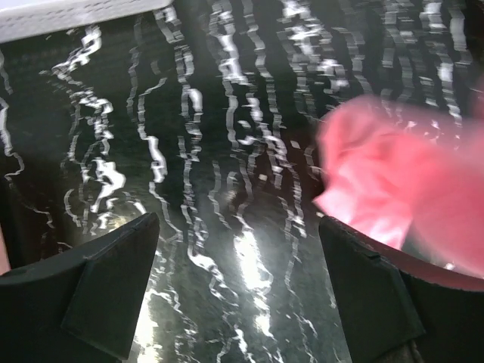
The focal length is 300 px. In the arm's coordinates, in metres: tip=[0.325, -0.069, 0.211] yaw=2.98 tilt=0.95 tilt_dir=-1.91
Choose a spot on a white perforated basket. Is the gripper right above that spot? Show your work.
White perforated basket: pixel (24, 18)
Going straight down, the gripper lands at: (198, 211)
Error right in the picture ≈ -0.174 m
Error up in the picture ≈ 0.182 m
Picture right, in the arm's axes = (cos(yaw), sin(yaw)) = (cos(2.98), sin(2.98)) = (-0.987, 0.161)
Picture up, in the arm's axes = (-sin(yaw), cos(yaw)) = (-0.161, -0.987)
Move = error right × picture right + error up × picture up = -0.174 × (-0.987, 0.161) + 0.182 × (-0.161, -0.987) = (0.142, -0.208) m
New position = tip + move = (0.325, -0.069) + (0.142, -0.208) = (0.467, -0.277) m
Distance to move = √(0.142² + (-0.208)²) = 0.252 m
Lined up (within 0.02 m)? 0.252 ≥ 0.02, so no
